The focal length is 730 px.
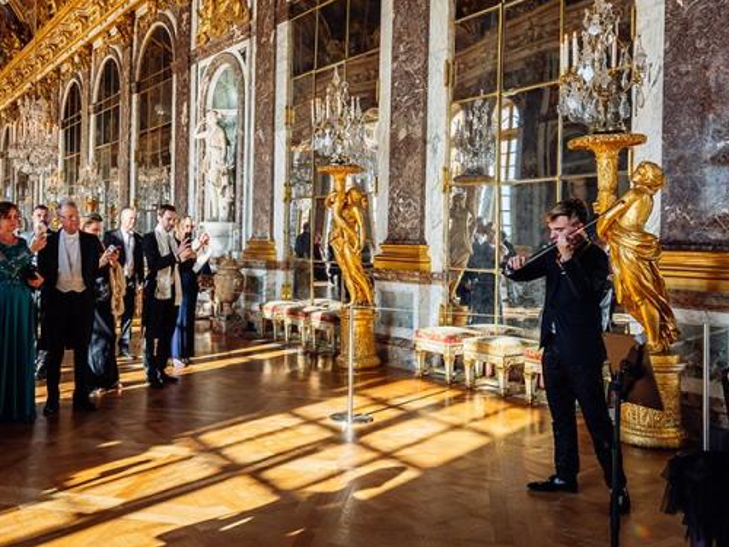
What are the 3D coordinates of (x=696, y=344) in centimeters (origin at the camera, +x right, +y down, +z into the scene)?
(252, 54, 560)

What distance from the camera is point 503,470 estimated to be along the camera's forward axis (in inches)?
180

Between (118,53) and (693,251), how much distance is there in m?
14.9

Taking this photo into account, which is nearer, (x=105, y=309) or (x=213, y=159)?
(x=105, y=309)

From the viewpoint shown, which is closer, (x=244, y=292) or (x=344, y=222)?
(x=344, y=222)

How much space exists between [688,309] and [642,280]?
693 mm

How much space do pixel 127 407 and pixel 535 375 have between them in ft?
11.6

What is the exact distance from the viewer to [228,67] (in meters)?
12.4

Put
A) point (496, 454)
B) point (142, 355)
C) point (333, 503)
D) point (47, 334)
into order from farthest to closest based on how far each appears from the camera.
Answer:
point (142, 355)
point (47, 334)
point (496, 454)
point (333, 503)

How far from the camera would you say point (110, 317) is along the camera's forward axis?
7.02 meters

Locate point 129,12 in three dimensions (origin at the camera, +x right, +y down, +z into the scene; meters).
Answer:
(-5.33, -5.90, 16.34)

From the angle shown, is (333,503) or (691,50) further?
(691,50)

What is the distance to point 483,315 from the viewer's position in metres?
7.79

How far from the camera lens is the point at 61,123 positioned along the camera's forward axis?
70.8 feet

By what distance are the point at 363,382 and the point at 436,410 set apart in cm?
142

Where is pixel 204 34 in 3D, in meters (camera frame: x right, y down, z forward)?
(-2.87, -4.29, 12.99)

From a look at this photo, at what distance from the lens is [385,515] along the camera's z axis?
3.75 metres

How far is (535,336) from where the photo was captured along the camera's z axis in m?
7.10

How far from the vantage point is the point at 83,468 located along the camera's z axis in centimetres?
445

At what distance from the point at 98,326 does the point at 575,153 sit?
483 cm

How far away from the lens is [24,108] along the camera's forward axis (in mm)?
11297

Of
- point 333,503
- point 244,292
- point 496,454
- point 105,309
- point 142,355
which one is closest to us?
point 333,503

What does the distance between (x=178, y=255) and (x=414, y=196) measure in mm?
2777
